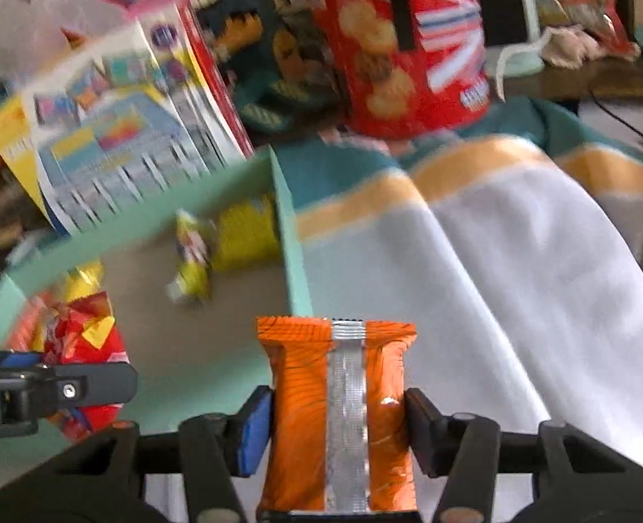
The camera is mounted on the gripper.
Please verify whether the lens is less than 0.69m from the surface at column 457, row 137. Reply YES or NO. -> YES
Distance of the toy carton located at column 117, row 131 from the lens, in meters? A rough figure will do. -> 0.43m
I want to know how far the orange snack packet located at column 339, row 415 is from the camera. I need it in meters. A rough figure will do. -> 0.11m
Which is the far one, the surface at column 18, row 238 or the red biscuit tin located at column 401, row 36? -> the surface at column 18, row 238
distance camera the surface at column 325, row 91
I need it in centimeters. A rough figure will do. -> 58cm
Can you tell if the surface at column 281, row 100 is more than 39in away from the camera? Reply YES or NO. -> NO
